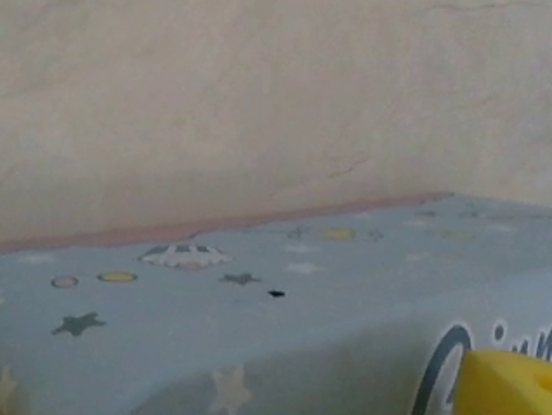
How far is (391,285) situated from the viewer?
11.1 centimetres

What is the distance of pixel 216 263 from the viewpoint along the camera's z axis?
124mm

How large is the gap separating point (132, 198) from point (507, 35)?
5.91 inches

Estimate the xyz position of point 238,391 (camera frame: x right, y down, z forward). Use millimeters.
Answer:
(-5, 21, 83)

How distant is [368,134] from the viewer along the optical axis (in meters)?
0.196

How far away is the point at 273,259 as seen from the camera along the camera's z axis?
0.126 m

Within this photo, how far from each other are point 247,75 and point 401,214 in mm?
52

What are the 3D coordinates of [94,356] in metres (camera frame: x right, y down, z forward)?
(-0.022, 0.018, 0.083)

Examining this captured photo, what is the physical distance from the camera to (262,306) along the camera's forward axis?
0.327ft

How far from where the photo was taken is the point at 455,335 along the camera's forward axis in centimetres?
10.8

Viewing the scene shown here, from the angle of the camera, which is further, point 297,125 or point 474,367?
point 297,125

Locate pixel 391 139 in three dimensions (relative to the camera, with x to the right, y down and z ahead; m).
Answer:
(0.033, -0.020, 0.203)

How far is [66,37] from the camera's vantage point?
0.441ft

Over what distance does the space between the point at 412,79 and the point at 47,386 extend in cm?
15.3

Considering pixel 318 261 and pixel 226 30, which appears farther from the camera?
pixel 226 30

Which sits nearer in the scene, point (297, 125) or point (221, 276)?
point (221, 276)

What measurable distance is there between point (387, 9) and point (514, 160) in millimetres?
82

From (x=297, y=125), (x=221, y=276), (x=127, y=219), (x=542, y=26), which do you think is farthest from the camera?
(x=542, y=26)

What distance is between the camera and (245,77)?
0.542 feet

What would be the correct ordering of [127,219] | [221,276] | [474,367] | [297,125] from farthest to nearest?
[297,125]
[127,219]
[221,276]
[474,367]

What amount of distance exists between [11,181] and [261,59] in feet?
0.225

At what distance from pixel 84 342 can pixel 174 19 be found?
8.7 cm

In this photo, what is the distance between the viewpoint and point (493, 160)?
23.7 cm
